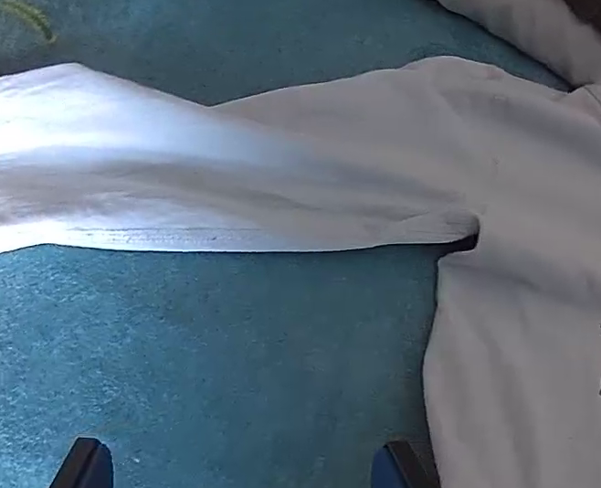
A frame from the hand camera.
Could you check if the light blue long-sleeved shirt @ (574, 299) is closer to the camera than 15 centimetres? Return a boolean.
false
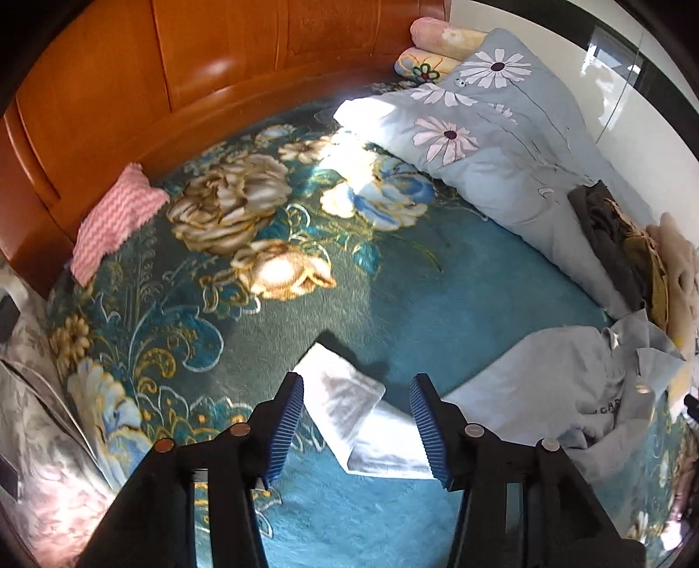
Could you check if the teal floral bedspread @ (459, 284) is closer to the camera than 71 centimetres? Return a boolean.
true
